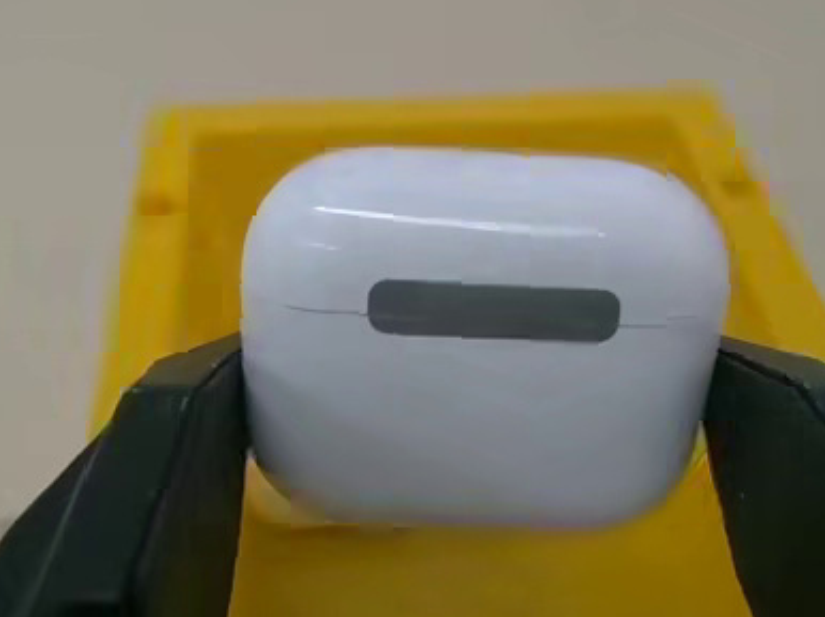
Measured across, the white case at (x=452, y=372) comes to 5 centimeters.
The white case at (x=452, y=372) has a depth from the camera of 9 centimeters.
